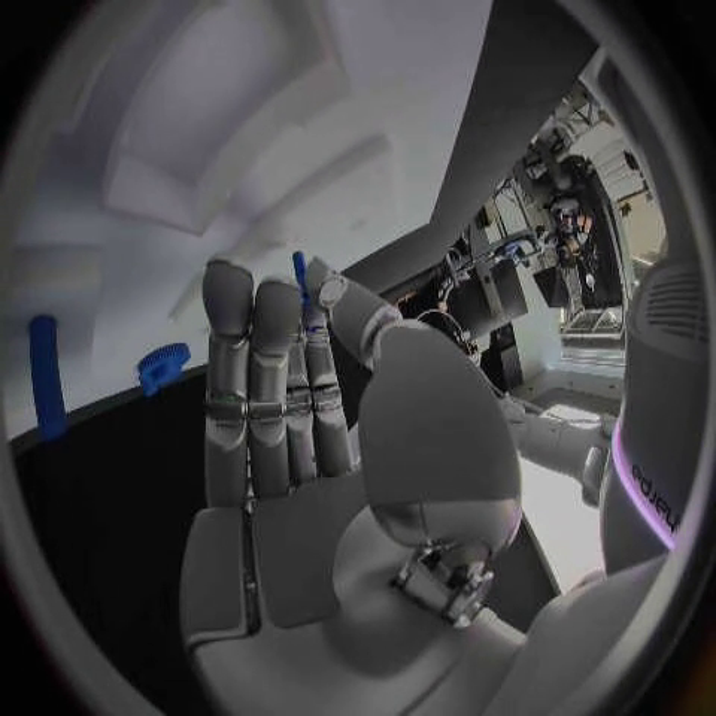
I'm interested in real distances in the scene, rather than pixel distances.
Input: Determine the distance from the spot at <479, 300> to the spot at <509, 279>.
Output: Approx. 0.242 metres
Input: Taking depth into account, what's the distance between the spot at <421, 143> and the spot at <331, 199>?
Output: Approx. 0.062 metres
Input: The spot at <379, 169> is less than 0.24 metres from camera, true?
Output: Yep
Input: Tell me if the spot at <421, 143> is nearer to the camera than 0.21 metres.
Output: Yep
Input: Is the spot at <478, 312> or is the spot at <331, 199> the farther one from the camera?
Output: The spot at <478, 312>
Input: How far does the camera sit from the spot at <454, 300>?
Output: Approx. 1.200 metres
